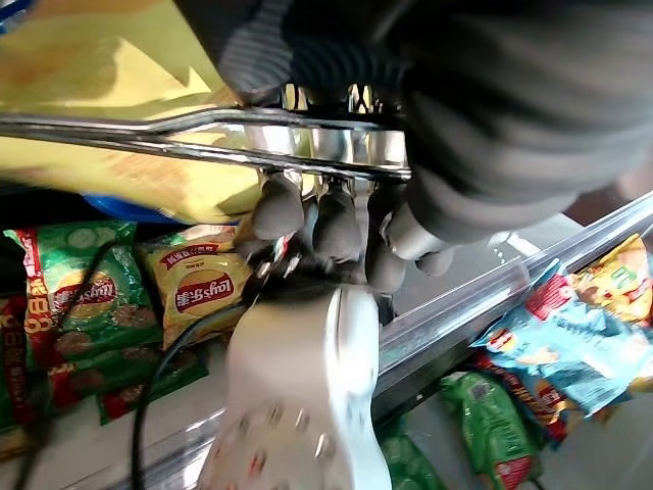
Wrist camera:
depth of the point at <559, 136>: 4.8 centimetres
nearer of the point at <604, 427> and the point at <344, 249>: the point at <344, 249>
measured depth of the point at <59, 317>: 37.7 centimetres
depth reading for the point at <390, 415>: 48.6 centimetres
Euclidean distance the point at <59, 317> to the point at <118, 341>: 7.0 centimetres
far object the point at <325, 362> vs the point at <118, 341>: the point at <118, 341>
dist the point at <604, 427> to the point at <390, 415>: 41.7 centimetres
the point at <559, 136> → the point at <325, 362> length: 10.9 centimetres
